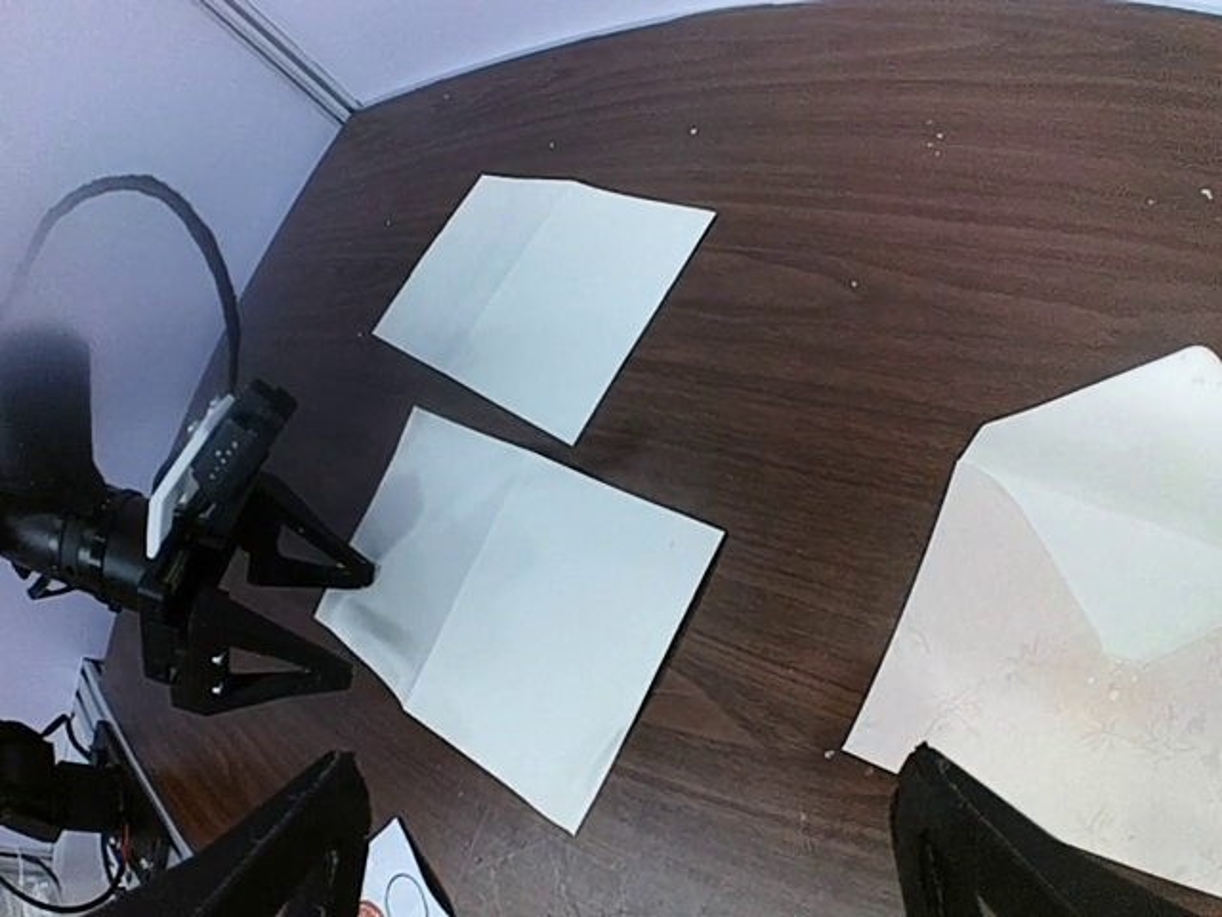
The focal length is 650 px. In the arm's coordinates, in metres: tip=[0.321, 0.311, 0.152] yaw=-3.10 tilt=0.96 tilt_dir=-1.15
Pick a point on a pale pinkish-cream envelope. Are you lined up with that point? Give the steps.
Pale pinkish-cream envelope: at (1054, 660)
Going straight down, the gripper lands at: (821, 762)
Gap right in the image ≈ 0.086 m
Gap up in the image ≈ 0.021 m
Image right, in the arm's axes = (cos(yaw), sin(yaw)) = (cos(-3.10), sin(-3.10)) = (-0.999, -0.042)
Image up, in the arm's axes = (-sin(yaw), cos(yaw)) = (0.042, -0.999)
Move = gap right * image right + gap up * image up = 0.086 * (-0.999, -0.042) + 0.021 * (0.042, -0.999) = (-0.085, -0.025) m
Target = tip + move = (0.321, 0.311) + (-0.085, -0.025) = (0.236, 0.286) m
Distance to move = sqrt((-0.085)^2 + (-0.025)^2) = 0.089 m
Lined up (within 0.02 m)? 0.089 >= 0.02, so no
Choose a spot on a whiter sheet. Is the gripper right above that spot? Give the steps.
Whiter sheet: at (531, 297)
Going straight down, the gripper lands at: (821, 762)
Gap right in the image ≈ -0.127 m
Gap up in the image ≈ 0.245 m
Image right, in the arm's axes = (cos(yaw), sin(yaw)) = (cos(-3.10), sin(-3.10)) = (-0.999, -0.042)
Image up, in the arm's axes = (-sin(yaw), cos(yaw)) = (0.042, -0.999)
Move = gap right * image right + gap up * image up = -0.127 * (-0.999, -0.042) + 0.245 * (0.042, -0.999) = (0.137, -0.239) m
Target = tip + move = (0.321, 0.311) + (0.137, -0.239) = (0.458, 0.072) m
Distance to move = sqrt(0.137^2 + (-0.239)^2) = 0.275 m
Lined up (within 0.02 m)? 0.275 >= 0.02, so no
